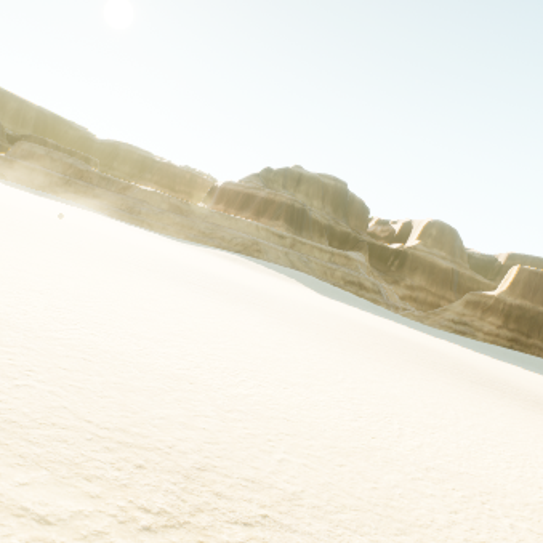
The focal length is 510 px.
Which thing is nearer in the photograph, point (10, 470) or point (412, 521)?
point (10, 470)

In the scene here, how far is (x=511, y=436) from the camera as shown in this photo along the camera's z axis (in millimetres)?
15777

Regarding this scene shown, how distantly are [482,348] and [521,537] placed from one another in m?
72.6

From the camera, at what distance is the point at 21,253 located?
17254mm

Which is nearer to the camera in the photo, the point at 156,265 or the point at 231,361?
the point at 231,361

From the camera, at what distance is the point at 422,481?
28.7 feet

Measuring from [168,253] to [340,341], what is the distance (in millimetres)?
27175

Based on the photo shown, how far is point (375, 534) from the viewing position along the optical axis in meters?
6.21

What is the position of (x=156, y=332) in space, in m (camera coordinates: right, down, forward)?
(-2.92, 1.52, 12.57)

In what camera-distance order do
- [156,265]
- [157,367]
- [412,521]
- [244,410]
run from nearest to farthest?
1. [412,521]
2. [244,410]
3. [157,367]
4. [156,265]

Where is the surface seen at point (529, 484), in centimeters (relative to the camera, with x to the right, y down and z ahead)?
(511, 428, 1104)

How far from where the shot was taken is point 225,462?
6.59 metres

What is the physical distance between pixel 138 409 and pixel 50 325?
11.9ft

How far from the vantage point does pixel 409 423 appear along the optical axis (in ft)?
41.4

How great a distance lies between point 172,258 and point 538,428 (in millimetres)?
29989

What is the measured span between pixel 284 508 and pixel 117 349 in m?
5.10

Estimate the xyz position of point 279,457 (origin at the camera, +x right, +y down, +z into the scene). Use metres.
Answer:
(0.07, 2.65, 7.45)

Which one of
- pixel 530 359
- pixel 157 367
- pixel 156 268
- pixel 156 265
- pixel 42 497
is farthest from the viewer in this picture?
pixel 530 359

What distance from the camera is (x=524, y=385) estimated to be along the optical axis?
1468 inches

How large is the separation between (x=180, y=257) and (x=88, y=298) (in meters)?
35.5

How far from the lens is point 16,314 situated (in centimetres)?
967

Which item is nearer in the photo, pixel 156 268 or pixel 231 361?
pixel 231 361

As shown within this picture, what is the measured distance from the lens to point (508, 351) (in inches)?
3084
